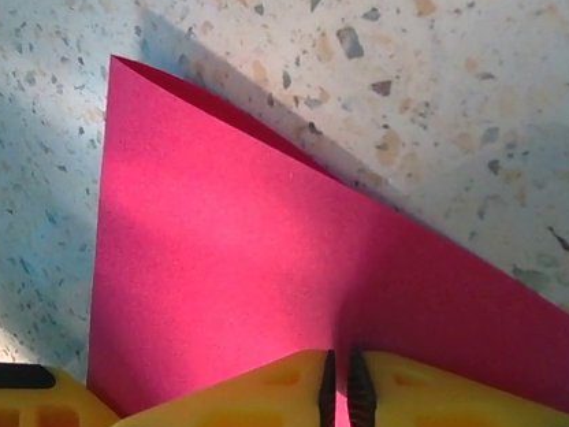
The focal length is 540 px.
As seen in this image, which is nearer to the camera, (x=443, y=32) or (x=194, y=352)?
(x=443, y=32)

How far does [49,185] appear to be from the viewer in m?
0.14

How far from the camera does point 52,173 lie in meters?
0.13

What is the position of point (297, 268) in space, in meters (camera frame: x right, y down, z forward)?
(0.002, 0.009, 0.090)

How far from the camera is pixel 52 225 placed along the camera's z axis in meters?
0.14

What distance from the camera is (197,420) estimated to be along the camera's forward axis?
70mm

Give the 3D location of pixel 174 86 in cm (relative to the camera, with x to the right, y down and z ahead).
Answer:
(-1.9, -2.2, 9.3)

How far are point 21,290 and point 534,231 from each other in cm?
14.8

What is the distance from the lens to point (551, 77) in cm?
5.8

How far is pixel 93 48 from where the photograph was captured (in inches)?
4.19

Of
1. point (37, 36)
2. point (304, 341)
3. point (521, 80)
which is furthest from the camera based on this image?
point (37, 36)

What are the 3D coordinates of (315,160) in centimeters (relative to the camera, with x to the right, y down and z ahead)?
(0.5, -0.8, 8.3)

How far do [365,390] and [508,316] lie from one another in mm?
22

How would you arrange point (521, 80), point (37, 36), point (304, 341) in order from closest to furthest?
1. point (521, 80)
2. point (304, 341)
3. point (37, 36)

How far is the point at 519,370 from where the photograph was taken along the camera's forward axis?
72 millimetres

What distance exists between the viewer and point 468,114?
66 mm

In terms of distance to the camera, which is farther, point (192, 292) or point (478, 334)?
point (192, 292)

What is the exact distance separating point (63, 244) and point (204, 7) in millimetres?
80

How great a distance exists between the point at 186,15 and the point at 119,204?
0.04m

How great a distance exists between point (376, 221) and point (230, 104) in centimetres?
3.2

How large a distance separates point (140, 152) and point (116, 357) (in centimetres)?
5.8

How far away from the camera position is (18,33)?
0.394 feet

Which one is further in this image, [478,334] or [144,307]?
[144,307]
